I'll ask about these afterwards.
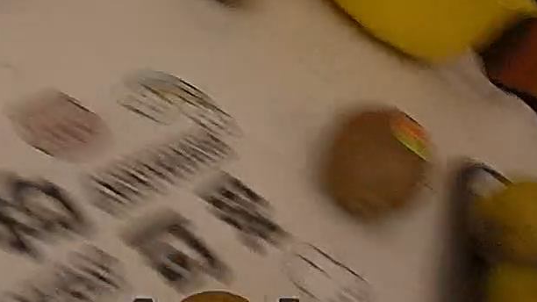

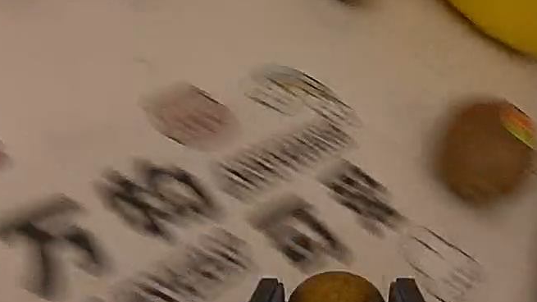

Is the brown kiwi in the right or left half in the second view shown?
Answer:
right
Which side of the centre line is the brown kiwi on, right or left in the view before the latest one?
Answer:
right
